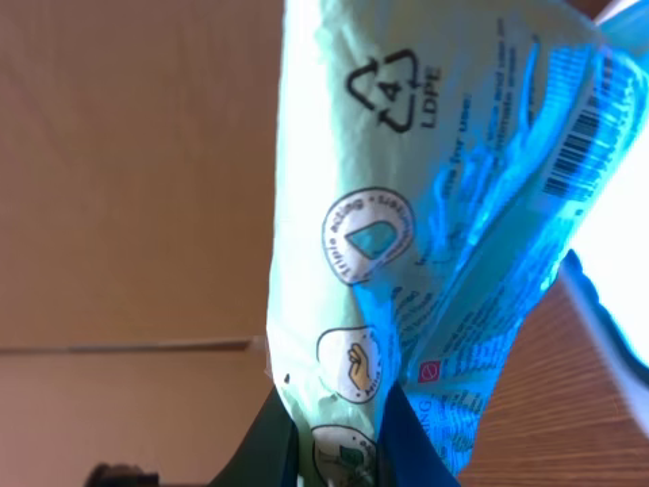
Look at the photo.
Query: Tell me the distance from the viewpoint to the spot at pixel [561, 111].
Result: Depth: 7.0 centimeters.
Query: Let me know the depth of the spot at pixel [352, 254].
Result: It's 6.5 centimeters away.
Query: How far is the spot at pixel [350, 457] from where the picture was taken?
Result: The camera is 6.2 centimeters from the spot at pixel [350, 457].
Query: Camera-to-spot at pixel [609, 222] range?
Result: Maybe 11.9 centimeters.
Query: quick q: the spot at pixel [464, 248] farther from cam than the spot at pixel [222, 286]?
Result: No
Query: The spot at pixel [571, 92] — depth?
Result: About 6.9 centimeters from the camera.
